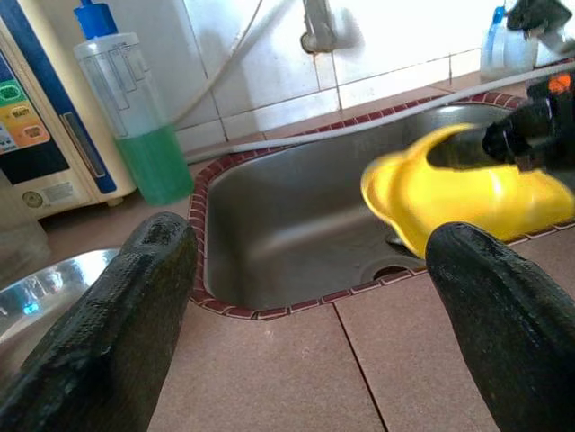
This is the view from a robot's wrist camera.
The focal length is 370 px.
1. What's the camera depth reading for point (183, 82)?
52.2cm
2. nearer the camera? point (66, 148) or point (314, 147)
Point (66, 148)
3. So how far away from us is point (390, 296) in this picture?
21.0cm
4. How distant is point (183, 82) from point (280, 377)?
46.3cm
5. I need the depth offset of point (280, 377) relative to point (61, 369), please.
12.6cm
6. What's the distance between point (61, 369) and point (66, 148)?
37.7cm
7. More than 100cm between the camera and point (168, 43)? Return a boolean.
False
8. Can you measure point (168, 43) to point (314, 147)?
24.9cm
